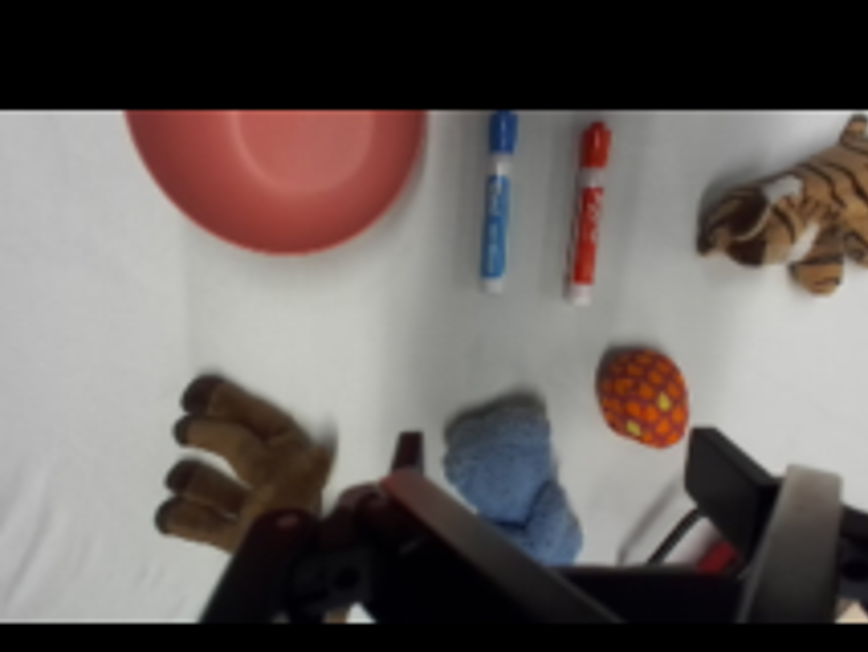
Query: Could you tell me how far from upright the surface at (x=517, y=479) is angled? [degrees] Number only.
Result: 70
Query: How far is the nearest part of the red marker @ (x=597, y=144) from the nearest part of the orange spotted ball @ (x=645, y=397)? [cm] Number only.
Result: 4.2
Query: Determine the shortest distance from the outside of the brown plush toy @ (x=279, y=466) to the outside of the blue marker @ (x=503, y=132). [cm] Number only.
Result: 16.6
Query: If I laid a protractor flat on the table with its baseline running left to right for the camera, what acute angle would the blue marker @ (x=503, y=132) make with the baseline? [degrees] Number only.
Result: 88
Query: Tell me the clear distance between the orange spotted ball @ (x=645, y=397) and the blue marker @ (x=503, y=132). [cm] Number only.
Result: 9.2
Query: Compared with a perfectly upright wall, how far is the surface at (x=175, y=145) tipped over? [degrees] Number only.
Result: 23
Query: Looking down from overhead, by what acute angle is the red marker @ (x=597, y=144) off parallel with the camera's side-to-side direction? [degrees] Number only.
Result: 88
